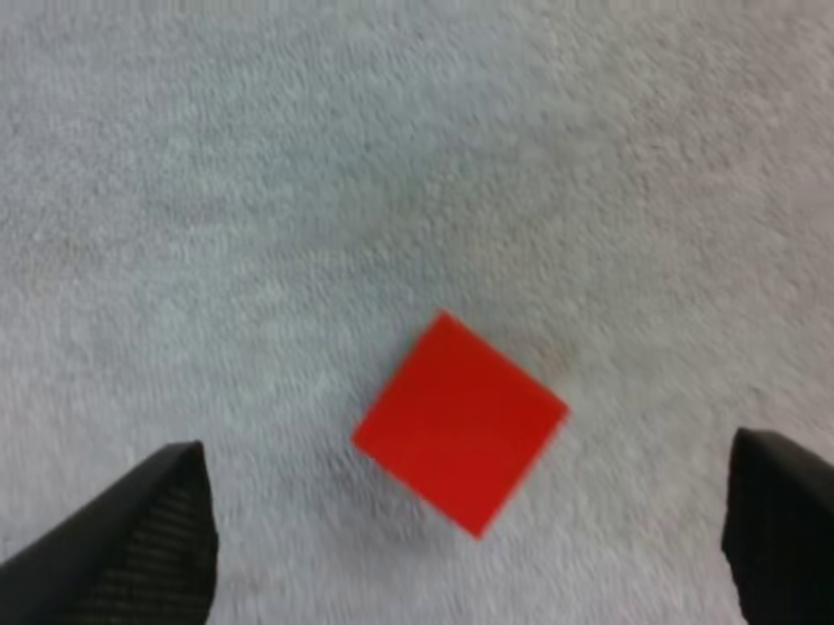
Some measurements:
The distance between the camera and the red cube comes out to 19.4 centimeters.
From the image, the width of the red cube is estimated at 4.0 centimeters.
